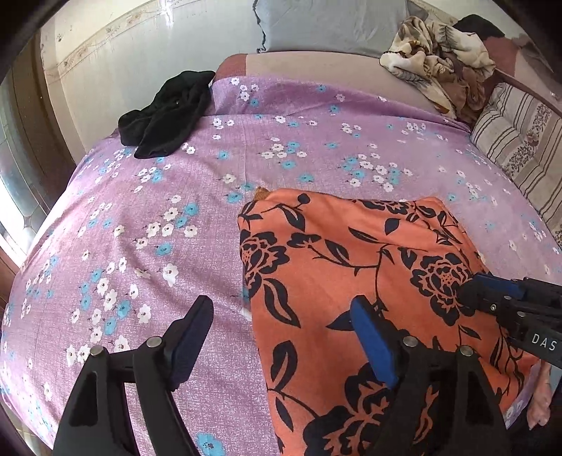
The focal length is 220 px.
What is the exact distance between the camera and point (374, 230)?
185mm

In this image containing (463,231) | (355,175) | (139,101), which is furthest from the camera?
(139,101)

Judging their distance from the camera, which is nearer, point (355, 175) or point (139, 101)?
point (355, 175)

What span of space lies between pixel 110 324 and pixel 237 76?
1.924 feet

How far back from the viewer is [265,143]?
38.9 centimetres

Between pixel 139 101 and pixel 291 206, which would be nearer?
pixel 291 206

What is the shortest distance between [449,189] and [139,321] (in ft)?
1.598

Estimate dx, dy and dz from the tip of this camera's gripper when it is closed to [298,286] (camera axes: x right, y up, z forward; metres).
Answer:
(0.012, 0.006, 0.002)

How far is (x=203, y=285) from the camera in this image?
0.192 meters

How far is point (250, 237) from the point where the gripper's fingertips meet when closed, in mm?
66

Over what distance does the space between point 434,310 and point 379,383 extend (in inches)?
2.65

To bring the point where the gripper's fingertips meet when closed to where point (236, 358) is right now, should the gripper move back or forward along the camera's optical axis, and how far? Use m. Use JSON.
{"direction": "forward", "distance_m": 0.019}

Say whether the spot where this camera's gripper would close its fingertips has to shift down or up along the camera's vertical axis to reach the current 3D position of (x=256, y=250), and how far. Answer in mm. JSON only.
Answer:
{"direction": "up", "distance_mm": 28}

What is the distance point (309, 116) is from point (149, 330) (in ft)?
1.727

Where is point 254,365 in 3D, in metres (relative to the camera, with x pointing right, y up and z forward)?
(-0.020, -0.096, 0.146)

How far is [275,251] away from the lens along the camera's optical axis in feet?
0.517

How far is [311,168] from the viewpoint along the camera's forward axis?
327 mm

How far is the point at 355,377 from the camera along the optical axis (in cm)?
9.1

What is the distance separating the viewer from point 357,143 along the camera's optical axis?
384 millimetres

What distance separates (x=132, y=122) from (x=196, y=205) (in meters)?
0.364

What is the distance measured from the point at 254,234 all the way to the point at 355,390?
0.138 metres

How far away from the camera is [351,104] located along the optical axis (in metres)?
0.454

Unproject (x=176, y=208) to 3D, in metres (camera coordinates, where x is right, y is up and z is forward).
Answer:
(-0.147, 0.047, 0.279)

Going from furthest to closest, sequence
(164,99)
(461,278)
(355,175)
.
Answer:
(164,99) > (355,175) > (461,278)

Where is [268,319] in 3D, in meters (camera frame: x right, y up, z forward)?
(-0.007, -0.046, 0.121)

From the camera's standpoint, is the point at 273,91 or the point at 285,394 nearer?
the point at 285,394

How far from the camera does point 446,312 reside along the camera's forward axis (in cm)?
11.4
